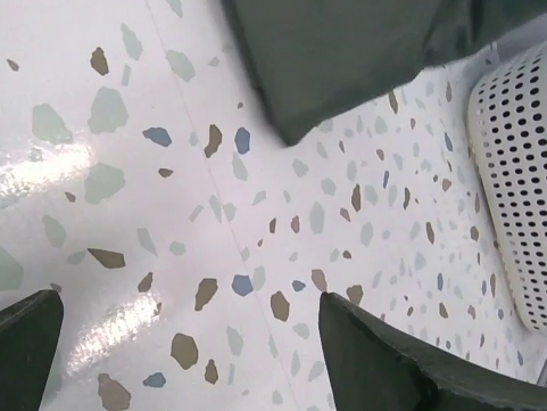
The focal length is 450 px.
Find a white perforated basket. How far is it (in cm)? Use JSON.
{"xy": [518, 121], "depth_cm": 40.7}
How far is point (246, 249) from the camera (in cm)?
24.8
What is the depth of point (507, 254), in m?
0.473
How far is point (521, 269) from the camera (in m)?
0.470
